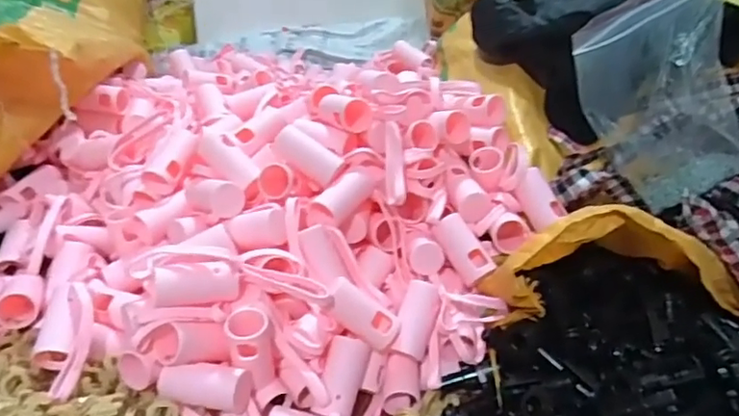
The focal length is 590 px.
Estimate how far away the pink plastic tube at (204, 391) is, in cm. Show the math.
Opposite edges: (159, 376), (250, 393)
True size ≈ 6.8 cm
Size in the image = sqrt((250 - 159)^2 + (393 - 376)^2) = 93 px
Distance from the camera = focal length * true size / size in the image = 590 * 6.8 / 93 = 43.1 cm
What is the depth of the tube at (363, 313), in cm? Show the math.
Opposite edges: (329, 288), (395, 337)
True size ≈ 6.5 cm
Size in the image = sqrt((395 - 329)^2 + (337 - 288)^2) = 82 px
Distance from the camera = focal length * true size / size in the image = 590 * 6.5 / 82 = 46.8 cm
